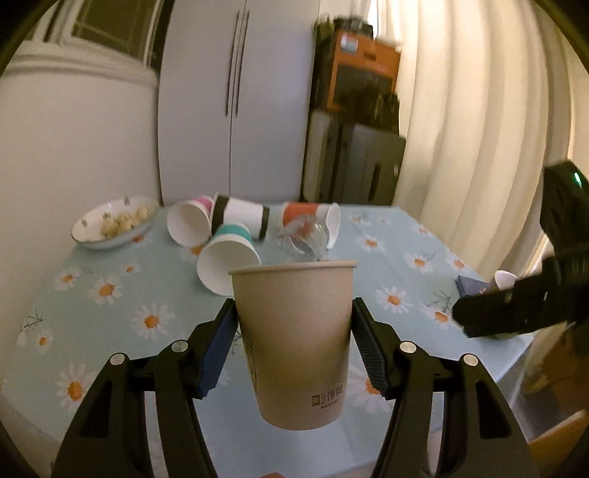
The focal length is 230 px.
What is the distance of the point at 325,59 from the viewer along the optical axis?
1009 millimetres

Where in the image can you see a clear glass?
[306,239]

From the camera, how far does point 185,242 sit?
33.6 centimetres

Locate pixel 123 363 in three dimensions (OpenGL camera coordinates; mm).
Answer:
(-64, -43, -57)

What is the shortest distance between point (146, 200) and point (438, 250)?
63.1 centimetres

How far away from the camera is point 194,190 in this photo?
1418mm

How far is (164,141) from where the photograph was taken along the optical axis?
1184mm

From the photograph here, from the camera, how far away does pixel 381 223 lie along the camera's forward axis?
0.489m

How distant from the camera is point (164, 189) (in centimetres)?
135.6

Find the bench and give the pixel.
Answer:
(110, 305)

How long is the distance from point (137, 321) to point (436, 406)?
32.7 centimetres

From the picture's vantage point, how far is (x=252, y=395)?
0.162 meters

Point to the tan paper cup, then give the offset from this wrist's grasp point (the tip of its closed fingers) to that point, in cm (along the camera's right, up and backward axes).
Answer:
(295,331), offset (0.0, 0.0, 4.3)

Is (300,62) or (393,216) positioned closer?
(393,216)

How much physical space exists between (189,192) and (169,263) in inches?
51.38

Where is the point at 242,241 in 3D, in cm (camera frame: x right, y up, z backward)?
(-5.8, 0.5, -24.3)

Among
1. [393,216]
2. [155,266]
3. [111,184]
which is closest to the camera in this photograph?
[155,266]

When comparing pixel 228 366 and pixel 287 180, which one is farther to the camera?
pixel 287 180

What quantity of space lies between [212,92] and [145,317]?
1.411 meters

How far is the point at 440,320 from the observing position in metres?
0.249
